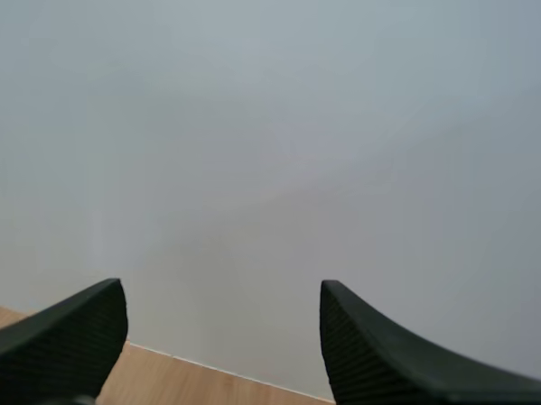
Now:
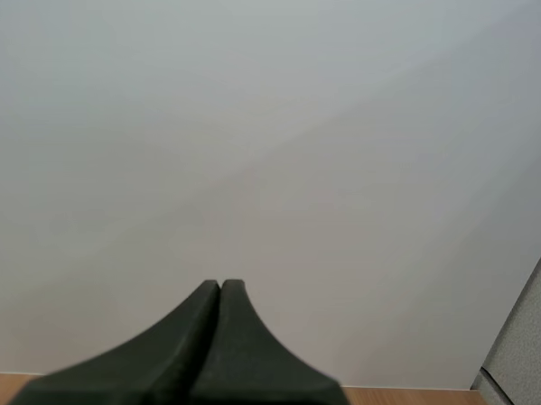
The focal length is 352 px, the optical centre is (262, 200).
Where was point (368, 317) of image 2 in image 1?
out of view
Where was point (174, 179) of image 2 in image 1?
[348, 129]
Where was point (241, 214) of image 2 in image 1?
[445, 194]
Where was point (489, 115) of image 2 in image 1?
out of view
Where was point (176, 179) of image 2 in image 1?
[351, 127]
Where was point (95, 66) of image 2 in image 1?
out of view
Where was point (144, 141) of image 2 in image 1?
[312, 61]
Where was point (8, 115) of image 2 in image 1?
[124, 16]
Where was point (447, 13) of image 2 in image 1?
out of view
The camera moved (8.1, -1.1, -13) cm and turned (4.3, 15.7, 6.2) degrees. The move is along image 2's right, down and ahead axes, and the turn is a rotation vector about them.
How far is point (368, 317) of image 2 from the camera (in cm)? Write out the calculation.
Same point in image 1: out of view, so can't triangulate
Depth by eye ≈ 47.5 cm
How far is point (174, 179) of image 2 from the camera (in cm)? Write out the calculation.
Same point in image 1: (348, 129)
Lens distortion: small
Without the rotation = (348, 129) rotated by (-4.3, -15.7, -6.2) degrees = (243, 154)
Shift in x = 243 - 174 = 69 px
Pixels from centre = 243 - 262 = -19 px
Depth = (focal length · move right - pixels from centre · move ahead) / shift = (352 · 8.1 - (-19) · (-13)) / 69 = (2851.2 - 247) / 69 = 2604.2 / 69 = 37.7 cm
